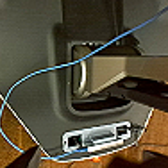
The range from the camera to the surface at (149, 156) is 0.103 metres.
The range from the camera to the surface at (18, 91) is 0.354 metres.
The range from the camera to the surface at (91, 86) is 0.320 metres.
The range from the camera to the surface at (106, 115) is 0.476 metres.
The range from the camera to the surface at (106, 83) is 0.295 metres.
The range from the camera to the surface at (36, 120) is 0.379 metres.
